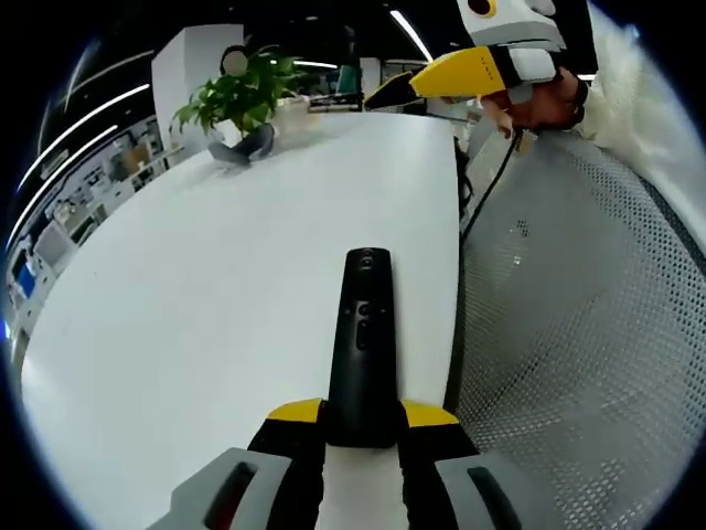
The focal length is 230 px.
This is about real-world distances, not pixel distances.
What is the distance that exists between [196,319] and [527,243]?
28.6 cm

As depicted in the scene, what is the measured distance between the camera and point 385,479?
0.311 feet

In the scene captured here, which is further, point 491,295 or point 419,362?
point 491,295

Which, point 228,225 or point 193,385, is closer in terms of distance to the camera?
point 193,385

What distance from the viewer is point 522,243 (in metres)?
0.155

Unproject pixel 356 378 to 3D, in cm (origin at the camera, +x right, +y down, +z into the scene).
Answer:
(-0.4, 4.9, 11.3)

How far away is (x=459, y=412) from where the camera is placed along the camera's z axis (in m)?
0.135

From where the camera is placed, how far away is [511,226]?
6.77 inches

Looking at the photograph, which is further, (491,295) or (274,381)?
(491,295)

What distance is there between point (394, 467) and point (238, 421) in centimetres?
9.9

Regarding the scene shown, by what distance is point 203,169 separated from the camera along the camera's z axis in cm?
49.6

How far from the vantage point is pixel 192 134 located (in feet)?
4.986

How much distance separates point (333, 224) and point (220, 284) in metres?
0.137

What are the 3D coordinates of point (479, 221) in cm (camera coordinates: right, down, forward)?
(12.0, -6.5, 21.7)

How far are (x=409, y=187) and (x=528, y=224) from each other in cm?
20.3

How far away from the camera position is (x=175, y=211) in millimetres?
322

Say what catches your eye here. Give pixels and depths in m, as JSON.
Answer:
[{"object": "remote control", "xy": [362, 350], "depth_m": 0.121}, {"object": "potted plant", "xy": [237, 104], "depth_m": 0.382}, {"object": "white table", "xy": [198, 288], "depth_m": 0.190}]

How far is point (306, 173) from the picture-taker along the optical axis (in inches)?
14.40
